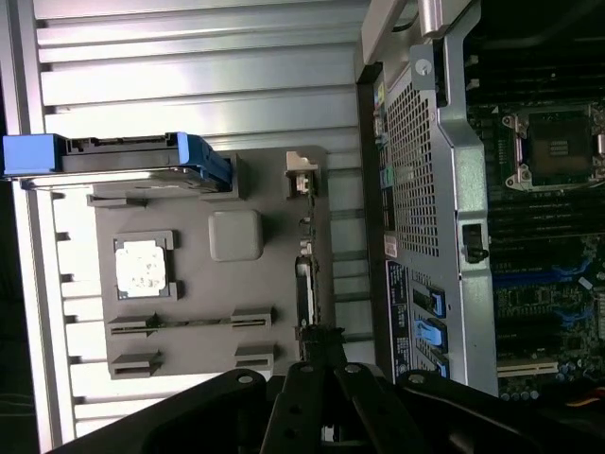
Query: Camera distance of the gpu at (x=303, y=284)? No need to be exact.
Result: Somewhere near 11 inches.
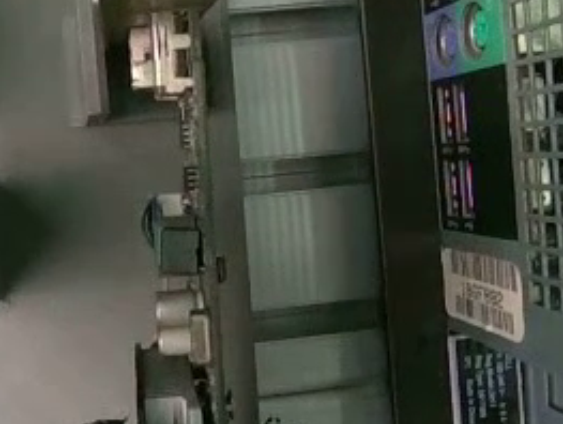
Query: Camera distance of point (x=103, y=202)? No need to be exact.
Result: Somewhere near 8 inches.
